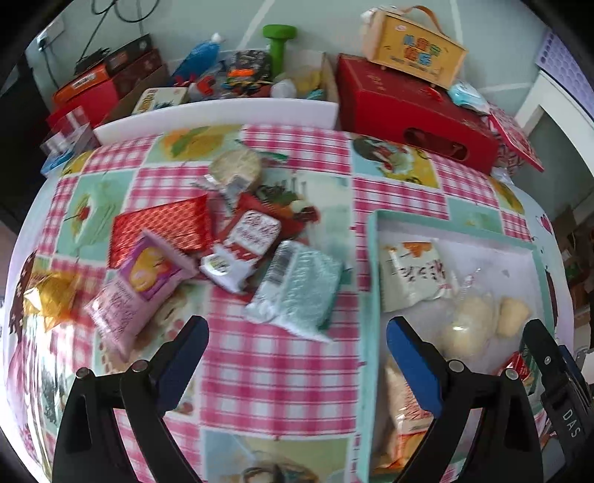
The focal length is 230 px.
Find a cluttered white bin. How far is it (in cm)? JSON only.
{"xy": [223, 108], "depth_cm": 24.4}
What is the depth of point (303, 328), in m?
0.150
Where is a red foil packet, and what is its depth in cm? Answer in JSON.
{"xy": [163, 227], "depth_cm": 18.6}
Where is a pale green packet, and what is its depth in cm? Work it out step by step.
Position in the image: (297, 290)
Edge pixels: (286, 329), (312, 248)
Apparent size = sqrt((312 - 286)^2 + (329 - 248)^2) = 85 px
True size ≈ 6.3 cm
Depth = focal length * true size / apparent size = 230 * 6.3 / 85 = 17.0 cm
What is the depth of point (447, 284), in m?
0.176
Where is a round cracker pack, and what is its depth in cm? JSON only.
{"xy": [236, 167], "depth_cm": 19.8}
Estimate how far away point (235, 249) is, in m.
0.169
